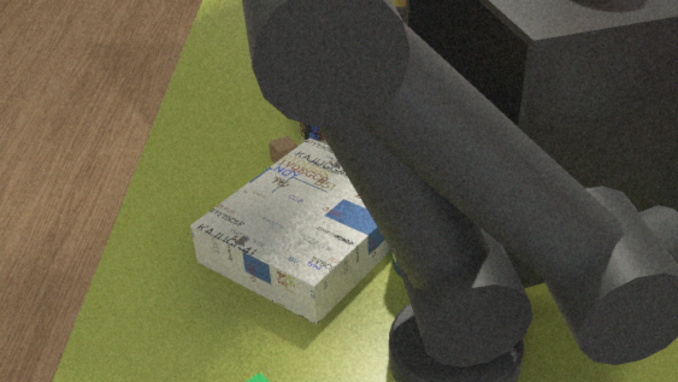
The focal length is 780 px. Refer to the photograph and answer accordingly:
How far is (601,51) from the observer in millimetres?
699

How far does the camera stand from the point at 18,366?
1.938 m

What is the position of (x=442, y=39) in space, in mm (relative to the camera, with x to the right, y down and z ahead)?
(134, -197, 998)

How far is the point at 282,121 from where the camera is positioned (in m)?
1.159

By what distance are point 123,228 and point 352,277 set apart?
30.1 cm

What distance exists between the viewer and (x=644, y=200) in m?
0.842

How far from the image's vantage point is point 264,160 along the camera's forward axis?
1.080 meters

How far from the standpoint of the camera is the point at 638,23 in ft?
2.272

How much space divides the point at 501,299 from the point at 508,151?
0.163m

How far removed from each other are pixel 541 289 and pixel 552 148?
0.620 ft

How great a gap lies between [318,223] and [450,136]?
1.182 ft

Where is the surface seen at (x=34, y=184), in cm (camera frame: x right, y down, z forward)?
(-93.8, -2.0, 251.4)

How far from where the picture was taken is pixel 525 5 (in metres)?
0.728

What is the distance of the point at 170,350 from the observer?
82.0 cm

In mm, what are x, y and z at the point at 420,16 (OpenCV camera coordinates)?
(103, -219, 969)

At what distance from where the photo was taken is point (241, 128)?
1.147 m
